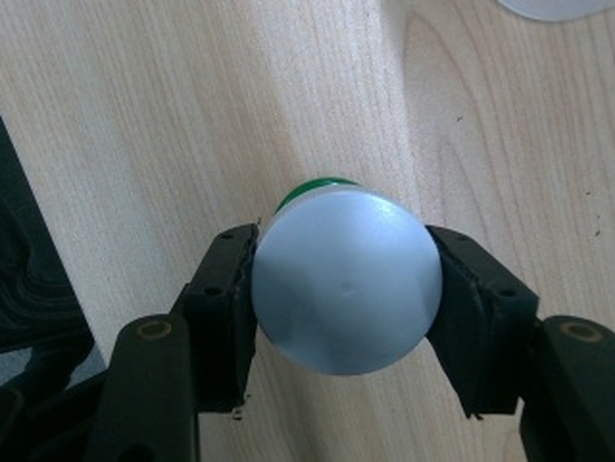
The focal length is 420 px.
Operator: Is the small round container's width under 1.1 inches? (yes/no)
Robot: no
Operator: What's the range from the camera to the wooden table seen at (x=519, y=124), in inches?
Robot: 5.2 inches
Operator: Quick check: how far is the small round container seen at (x=344, y=289) from the wooden table, in inches?
Robot: 3.5 inches
